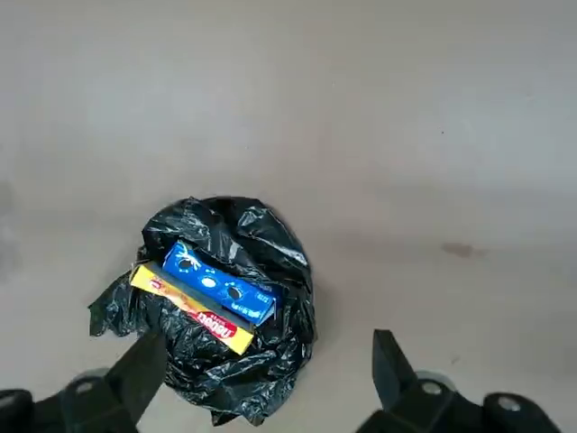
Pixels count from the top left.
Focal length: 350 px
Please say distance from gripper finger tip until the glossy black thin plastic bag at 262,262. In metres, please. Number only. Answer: 0.368
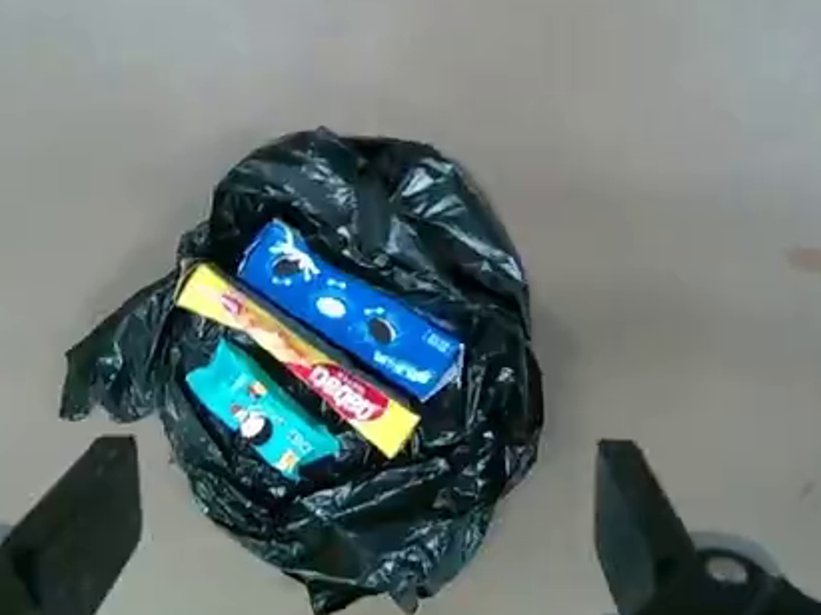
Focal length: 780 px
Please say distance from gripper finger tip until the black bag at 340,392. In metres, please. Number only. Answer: 0.422
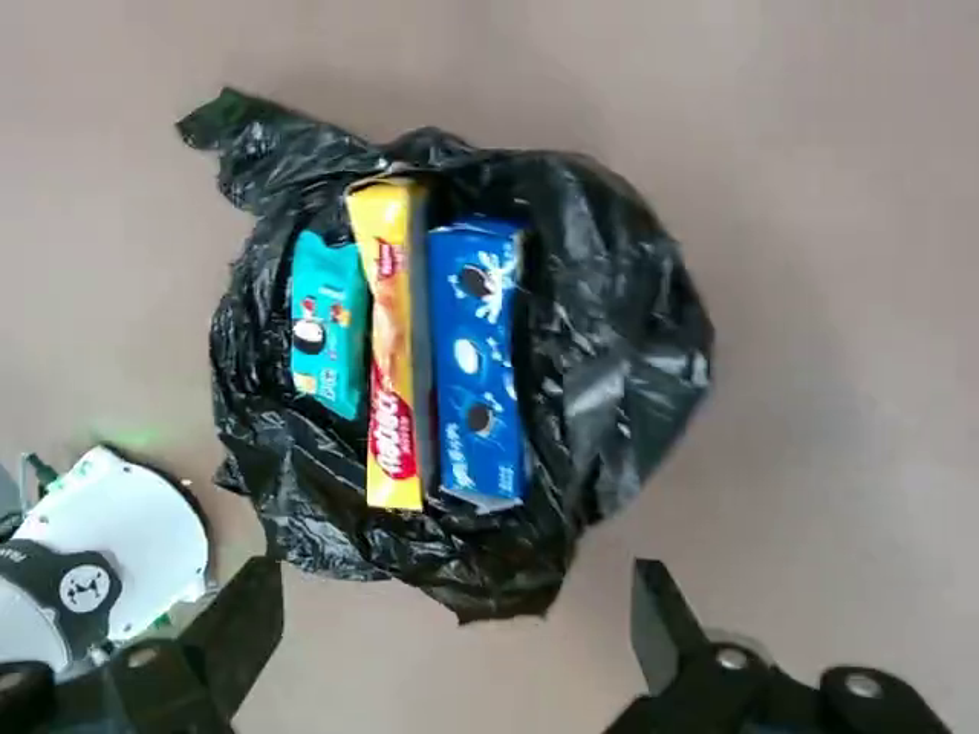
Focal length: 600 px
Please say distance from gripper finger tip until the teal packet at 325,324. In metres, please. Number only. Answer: 0.296
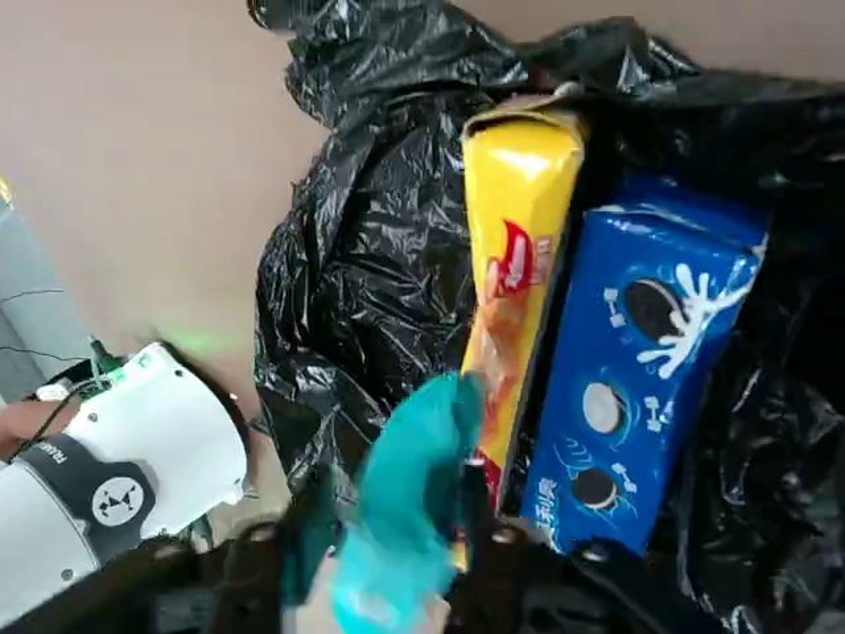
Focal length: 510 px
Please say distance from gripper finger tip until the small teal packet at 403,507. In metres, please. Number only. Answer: 0.008
